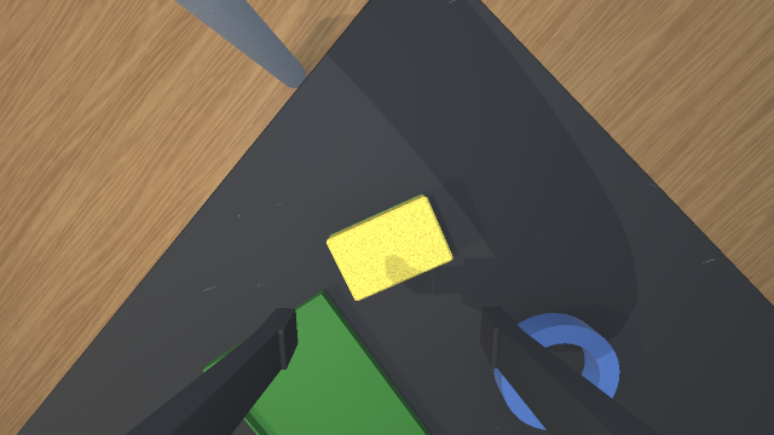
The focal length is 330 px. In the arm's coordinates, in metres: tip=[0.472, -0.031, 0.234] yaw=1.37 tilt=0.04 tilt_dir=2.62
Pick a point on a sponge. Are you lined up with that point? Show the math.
Sponge: at (390, 247)
Going straight down, the gripper lands at: (386, 245)
Error right in the image ≈ 0.003 m
Error up in the image ≈ -0.001 m
Image right, in the arm's axes = (cos(yaw), sin(yaw)) = (cos(1.37), sin(1.37)) = (0.199, 0.980)
Image up, in the arm's axes = (-sin(yaw), cos(yaw)) = (-0.980, 0.199)
Move = error right * image right + error up * image up = 0.003 * (0.199, 0.980) + (-0.001) * (-0.980, 0.199) = (0.002, 0.003) m
Target = tip + move = (0.472, -0.031) + (0.002, 0.003) = (0.474, -0.028) m
Length of the move = sqrt(0.002^2 + 0.003^2) = 0.004 m
Lined up (within 0.02 m)? 0.004 < 0.02, so yes
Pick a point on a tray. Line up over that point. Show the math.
Tray: at (330, 384)
Going straight down, the gripper lands at: (386, 245)
Error right in the image ≈ -0.057 m
Error up in the image ≈ -0.155 m
Image right, in the arm's axes = (cos(yaw), sin(yaw)) = (cos(1.37), sin(1.37)) = (0.199, 0.980)
Image up, in the arm's axes = (-sin(yaw), cos(yaw)) = (-0.980, 0.199)
Move = error right * image right + error up * image up = -0.057 * (0.199, 0.980) + (-0.155) * (-0.980, 0.199) = (0.141, -0.087) m
Target = tip + move = (0.472, -0.031) + (0.141, -0.087) = (0.613, -0.118) m
Length of the move = sqrt(0.141^2 + (-0.087)^2) = 0.166 m
Already lined up (within 0.02 m)? 0.166 >= 0.02, so no
